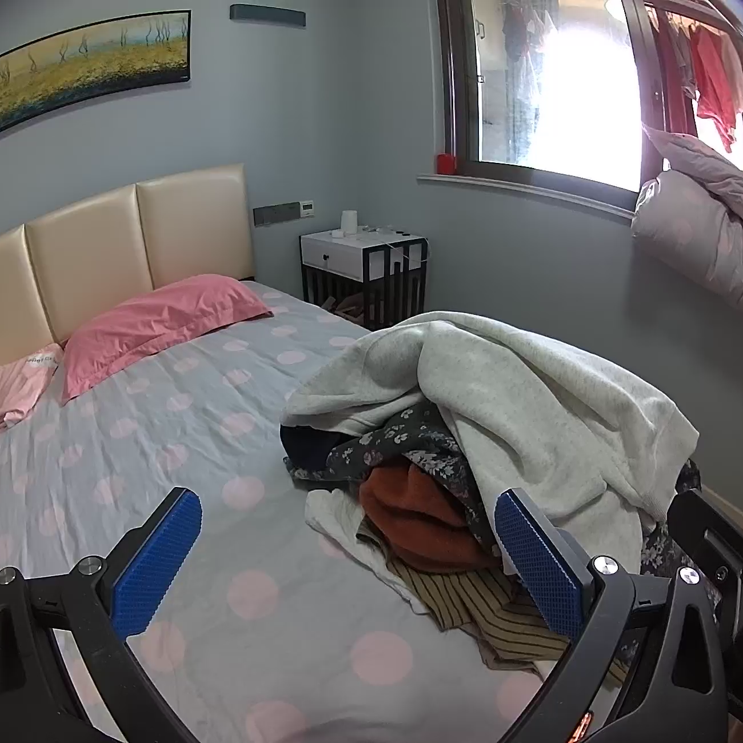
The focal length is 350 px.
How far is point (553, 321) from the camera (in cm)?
119.4
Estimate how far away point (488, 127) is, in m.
1.13
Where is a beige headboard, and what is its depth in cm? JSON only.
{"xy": [95, 243], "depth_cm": 95.8}
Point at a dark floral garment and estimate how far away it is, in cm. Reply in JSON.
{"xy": [415, 434], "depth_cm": 36.7}
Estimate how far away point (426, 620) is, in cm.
33.4
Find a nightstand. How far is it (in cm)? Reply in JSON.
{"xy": [380, 267], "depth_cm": 142.4}
